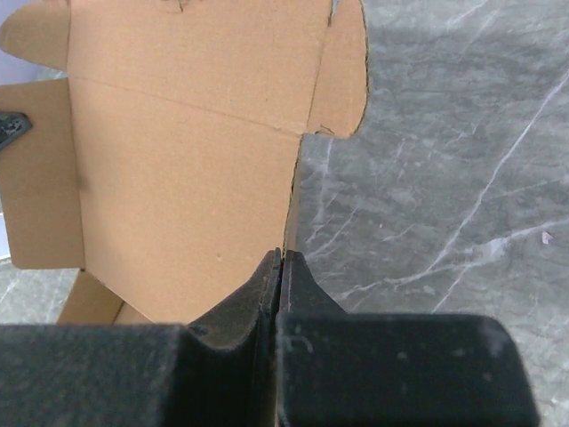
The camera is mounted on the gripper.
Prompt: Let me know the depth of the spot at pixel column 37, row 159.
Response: 33 centimetres

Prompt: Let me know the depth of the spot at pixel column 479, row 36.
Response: 31 centimetres

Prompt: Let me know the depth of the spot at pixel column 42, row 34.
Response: 31 centimetres

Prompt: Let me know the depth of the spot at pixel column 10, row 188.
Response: 33 centimetres

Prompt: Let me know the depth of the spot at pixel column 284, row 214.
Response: 19 centimetres

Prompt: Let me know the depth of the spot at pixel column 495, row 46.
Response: 30 centimetres

